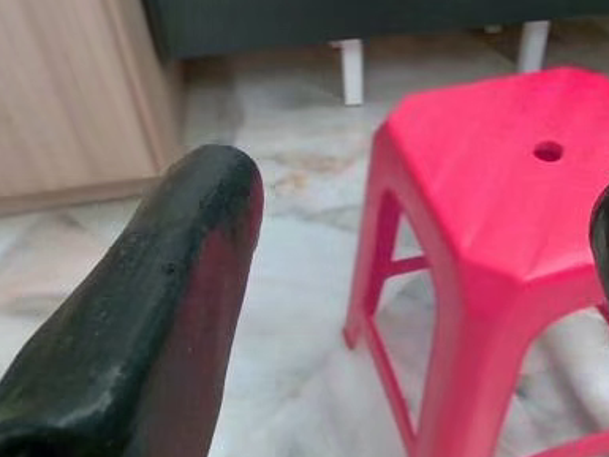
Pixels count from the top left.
Tell me how far into the scene the point at (567, 342) sits, measured from the camera.
95.0 centimetres

Distance from the point at (321, 179) to the point at (241, 122)?
26.1 centimetres

The point at (513, 258) is how far from the point at (567, 342)?
53.5 centimetres

Checking: how far is the point at (241, 122) from my camera right now?
139.0 centimetres

What's the depth to the point at (198, 244)?
7.5 centimetres

Give me the range from the camera to the point at (321, 179).
124.2 centimetres

Depth estimate for the point at (144, 65), please.
105.1 centimetres

